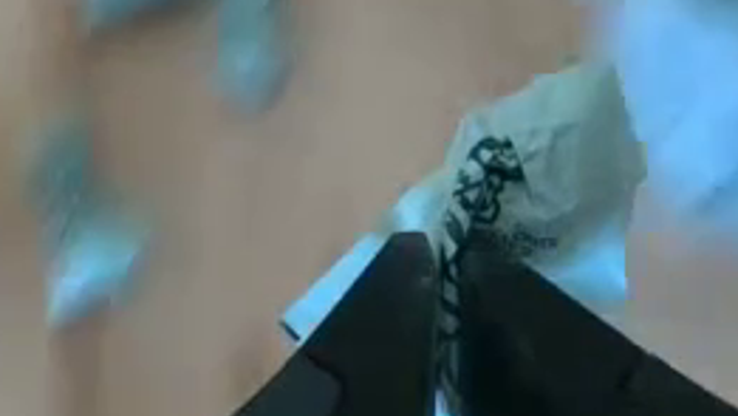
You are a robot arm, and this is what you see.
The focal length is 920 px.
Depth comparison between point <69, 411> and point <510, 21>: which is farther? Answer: point <510, 21>
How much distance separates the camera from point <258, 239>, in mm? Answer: around 242 mm
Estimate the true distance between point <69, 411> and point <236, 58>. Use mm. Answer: around 102 mm
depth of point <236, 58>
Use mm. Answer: around 257 mm
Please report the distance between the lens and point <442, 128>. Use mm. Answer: around 253 mm
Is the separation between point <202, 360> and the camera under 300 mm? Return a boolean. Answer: true
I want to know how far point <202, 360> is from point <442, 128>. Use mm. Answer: around 88 mm
